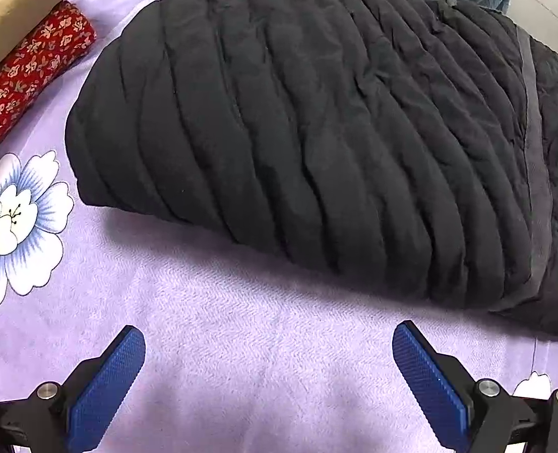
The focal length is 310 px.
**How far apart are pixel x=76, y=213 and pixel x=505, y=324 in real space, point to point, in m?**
roughly 0.347 metres

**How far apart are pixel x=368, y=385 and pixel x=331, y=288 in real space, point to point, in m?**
roughly 0.068 metres

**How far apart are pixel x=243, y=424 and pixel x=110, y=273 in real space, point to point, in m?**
roughly 0.128 metres

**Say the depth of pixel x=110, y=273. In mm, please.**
179 millimetres or so.

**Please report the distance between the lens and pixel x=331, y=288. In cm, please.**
About 18.8 centimetres.

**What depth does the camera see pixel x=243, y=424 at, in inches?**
It's roughly 6.1 inches from the lens.

